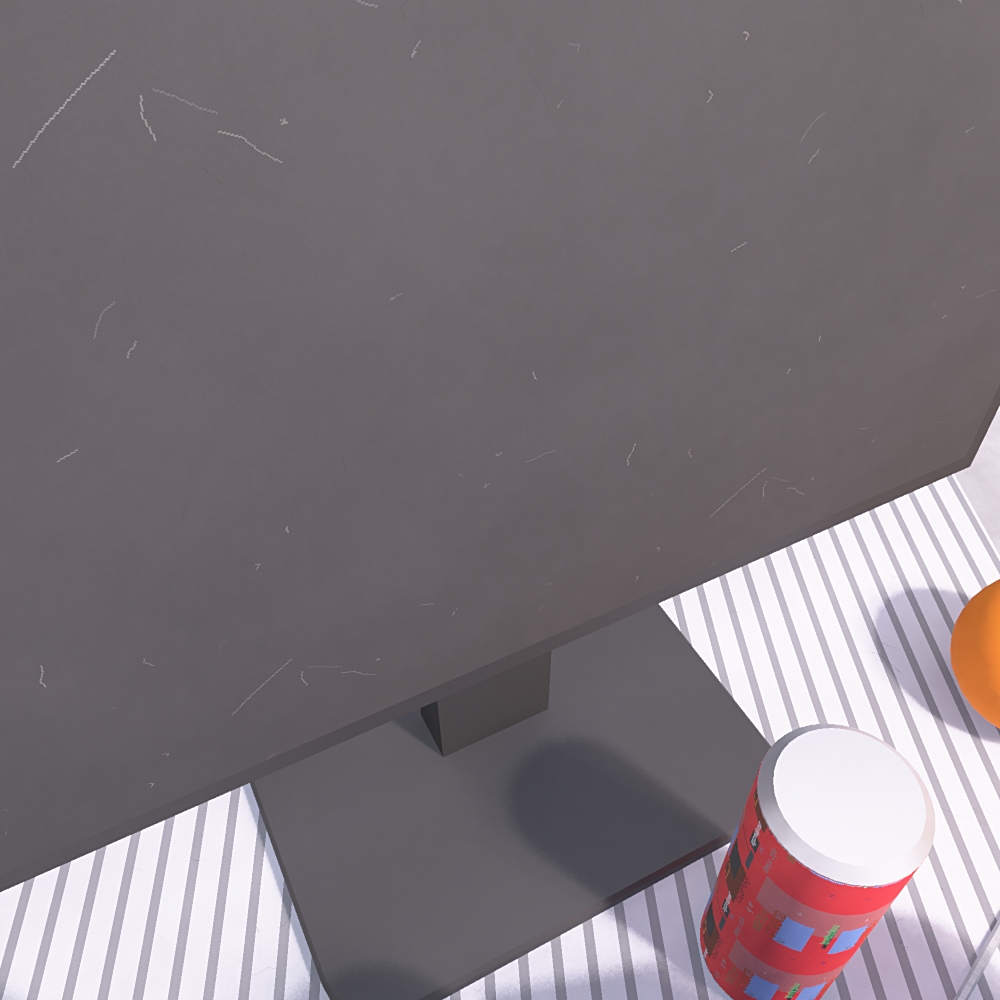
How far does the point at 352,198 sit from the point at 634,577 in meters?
0.218

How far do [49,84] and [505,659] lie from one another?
0.268m

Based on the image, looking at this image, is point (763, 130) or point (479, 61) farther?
point (763, 130)

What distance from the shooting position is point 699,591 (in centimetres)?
51.5

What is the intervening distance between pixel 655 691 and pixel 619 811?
0.213 feet

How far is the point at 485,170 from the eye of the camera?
0.232 meters

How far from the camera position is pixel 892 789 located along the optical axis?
29.3cm

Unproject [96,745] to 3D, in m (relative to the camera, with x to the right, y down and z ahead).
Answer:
(-0.128, 0.078, 0.305)

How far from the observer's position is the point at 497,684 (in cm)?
41.7

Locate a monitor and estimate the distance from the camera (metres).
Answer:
(454, 419), 0.283 metres

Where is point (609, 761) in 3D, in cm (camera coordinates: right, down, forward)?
(5.0, 11.9, 43.6)

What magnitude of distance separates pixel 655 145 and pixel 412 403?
9.5cm

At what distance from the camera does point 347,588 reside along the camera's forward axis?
0.312 meters

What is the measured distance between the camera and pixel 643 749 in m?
0.440

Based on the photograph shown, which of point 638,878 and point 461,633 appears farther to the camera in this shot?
point 638,878

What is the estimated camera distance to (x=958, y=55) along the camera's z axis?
0.925 feet

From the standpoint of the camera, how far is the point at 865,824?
0.285 meters

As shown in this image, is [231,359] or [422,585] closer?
[231,359]
